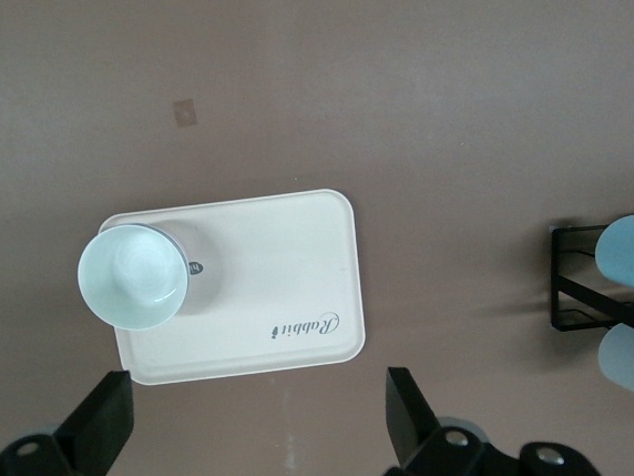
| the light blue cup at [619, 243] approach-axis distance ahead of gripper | 10.8 in |
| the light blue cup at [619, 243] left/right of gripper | Right |
